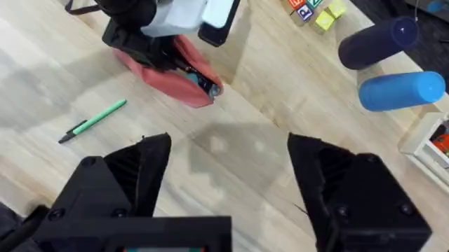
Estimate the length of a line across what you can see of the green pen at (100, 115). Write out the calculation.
Actual span ≈ 14.8 cm
Endpoints: (58, 142), (125, 100)
Apparent span = √((125 - 58)² + (142 - 100)²) = 79 px
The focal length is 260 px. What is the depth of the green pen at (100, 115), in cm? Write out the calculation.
Distance = focal length × actual span / apparent span = 260 × 14.8 / 79 = 48.7 cm
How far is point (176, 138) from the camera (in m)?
0.52
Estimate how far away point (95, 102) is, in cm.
49.9
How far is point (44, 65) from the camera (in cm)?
48.8
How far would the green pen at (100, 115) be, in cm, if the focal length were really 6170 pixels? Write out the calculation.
Distance = focal length × actual span / apparent span = 6170 × 14.8 / 79 = 1155.9 cm
